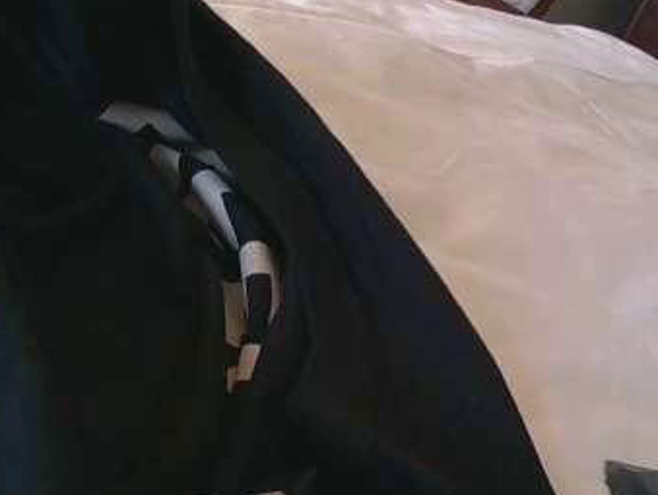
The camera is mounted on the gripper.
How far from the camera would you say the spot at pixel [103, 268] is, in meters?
0.231 m
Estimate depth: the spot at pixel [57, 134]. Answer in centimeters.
25.4 cm
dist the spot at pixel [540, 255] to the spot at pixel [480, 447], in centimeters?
17.5 cm
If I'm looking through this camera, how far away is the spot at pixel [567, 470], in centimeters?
24.0 cm
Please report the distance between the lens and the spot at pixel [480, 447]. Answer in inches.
8.5 in
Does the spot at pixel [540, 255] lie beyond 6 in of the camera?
yes
